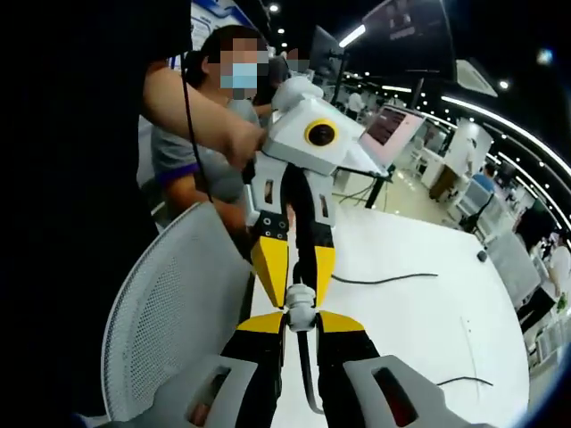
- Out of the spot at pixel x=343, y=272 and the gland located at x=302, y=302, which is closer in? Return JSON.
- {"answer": "gland located at x=302, y=302"}
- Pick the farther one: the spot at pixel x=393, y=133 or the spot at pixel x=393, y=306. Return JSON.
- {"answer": "spot at pixel x=393, y=133"}
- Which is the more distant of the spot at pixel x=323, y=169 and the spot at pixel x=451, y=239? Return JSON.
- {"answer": "spot at pixel x=451, y=239"}
